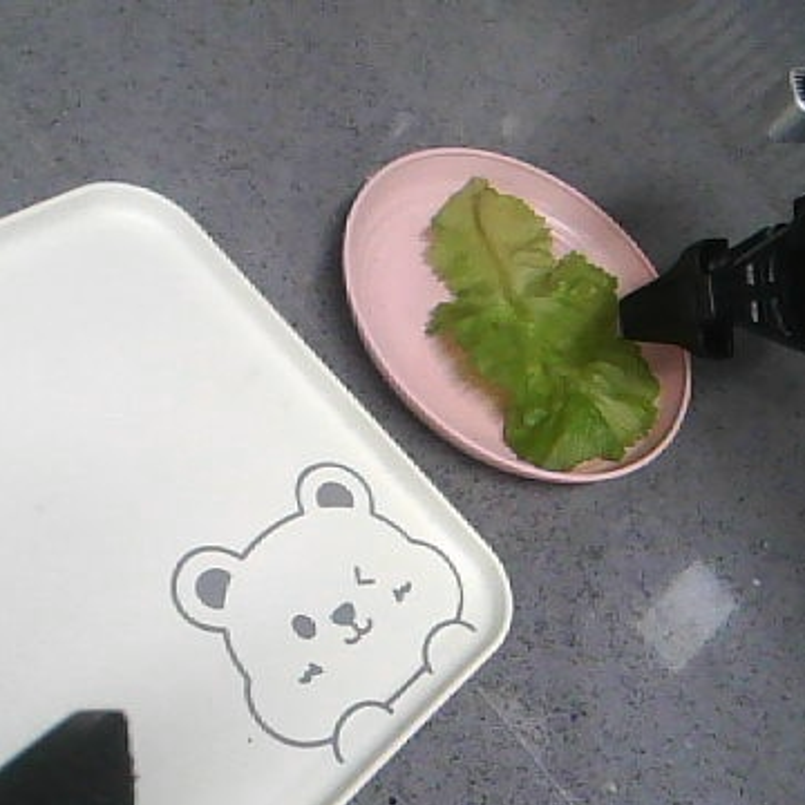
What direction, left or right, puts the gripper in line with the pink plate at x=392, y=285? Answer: To grasp the pink plate at x=392, y=285, the jaws have to slide left.
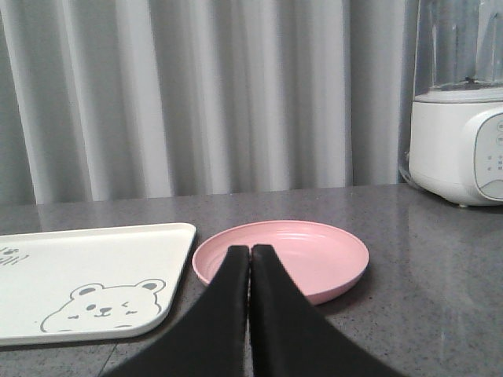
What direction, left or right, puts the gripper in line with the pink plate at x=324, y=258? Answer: To grasp the pink plate at x=324, y=258, the jaws have to slide right.
